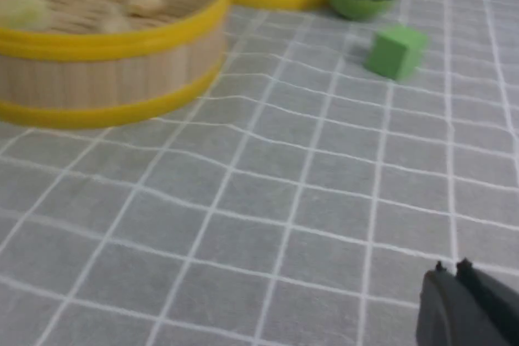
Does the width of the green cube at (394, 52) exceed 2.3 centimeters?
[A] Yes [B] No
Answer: [A]
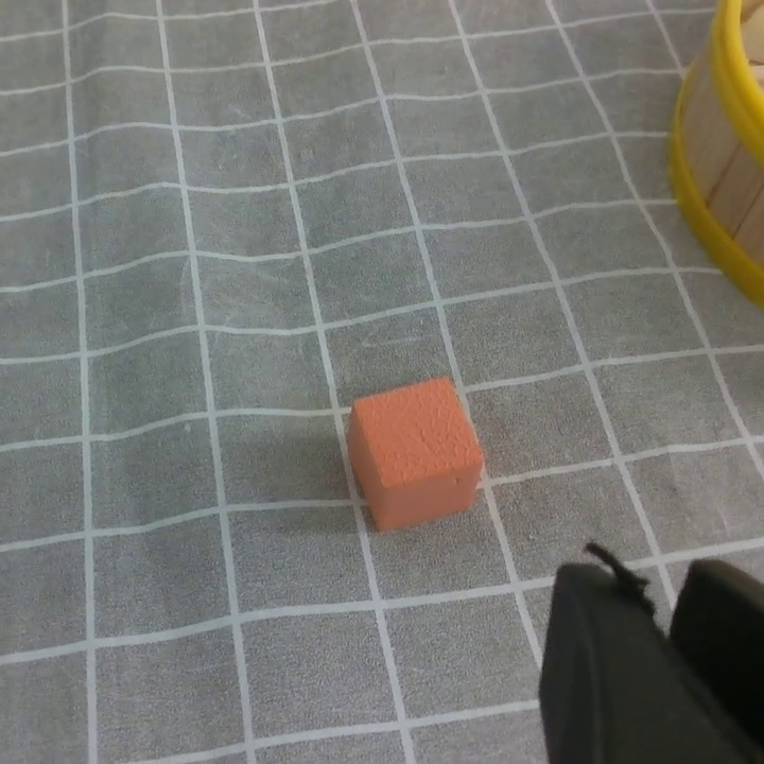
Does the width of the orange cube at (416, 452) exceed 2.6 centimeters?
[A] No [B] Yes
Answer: [B]
